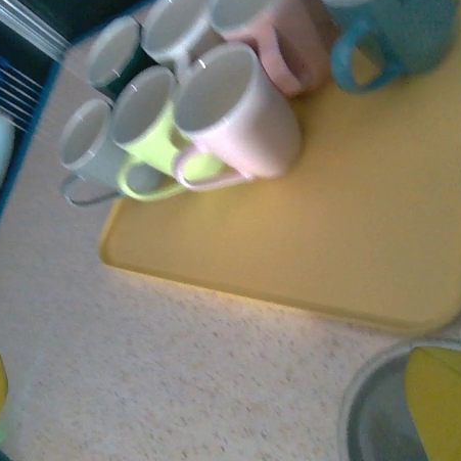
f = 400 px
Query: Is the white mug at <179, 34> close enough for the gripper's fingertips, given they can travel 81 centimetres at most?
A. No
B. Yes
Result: B
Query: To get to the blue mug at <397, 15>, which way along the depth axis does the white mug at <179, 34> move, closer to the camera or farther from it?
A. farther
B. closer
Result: B
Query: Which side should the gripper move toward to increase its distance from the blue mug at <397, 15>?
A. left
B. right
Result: A
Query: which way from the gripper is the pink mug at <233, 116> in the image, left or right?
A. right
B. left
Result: A
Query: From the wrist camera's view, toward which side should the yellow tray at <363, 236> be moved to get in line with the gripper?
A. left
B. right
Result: A
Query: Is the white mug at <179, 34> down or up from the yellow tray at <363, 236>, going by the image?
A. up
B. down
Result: A
